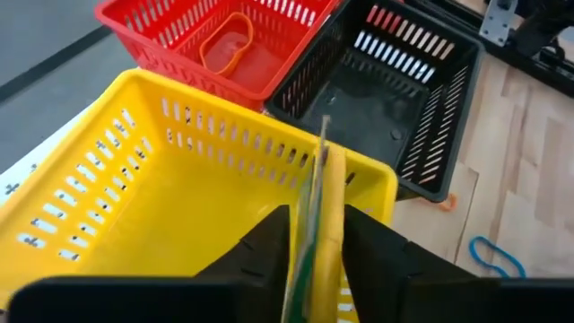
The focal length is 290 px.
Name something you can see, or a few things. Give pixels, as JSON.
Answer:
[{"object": "crayon box", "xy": [322, 211]}, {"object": "yellow basket", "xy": [169, 187]}]

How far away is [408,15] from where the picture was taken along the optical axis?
0.24m

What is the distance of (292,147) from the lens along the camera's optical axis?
163 mm

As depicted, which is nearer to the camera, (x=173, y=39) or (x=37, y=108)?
(x=173, y=39)

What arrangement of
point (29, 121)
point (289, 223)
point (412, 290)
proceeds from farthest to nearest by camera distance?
point (29, 121), point (289, 223), point (412, 290)

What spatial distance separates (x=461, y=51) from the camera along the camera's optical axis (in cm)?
23.4

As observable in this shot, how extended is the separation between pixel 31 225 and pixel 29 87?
1600 mm

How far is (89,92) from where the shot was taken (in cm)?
132.6

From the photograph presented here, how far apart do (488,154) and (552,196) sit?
0.11 m

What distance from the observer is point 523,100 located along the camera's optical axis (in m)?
0.51

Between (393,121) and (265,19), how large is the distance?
0.15 metres

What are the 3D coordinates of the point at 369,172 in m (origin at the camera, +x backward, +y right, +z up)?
(-0.155, 0.043, -0.004)

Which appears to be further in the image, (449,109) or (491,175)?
(491,175)

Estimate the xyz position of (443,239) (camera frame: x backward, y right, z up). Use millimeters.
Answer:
(-360, 192, -93)

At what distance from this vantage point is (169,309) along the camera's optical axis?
1.40 inches

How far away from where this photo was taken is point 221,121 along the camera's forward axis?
0.16m

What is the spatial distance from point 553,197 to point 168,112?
530 millimetres

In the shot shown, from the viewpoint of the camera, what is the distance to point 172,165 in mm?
200
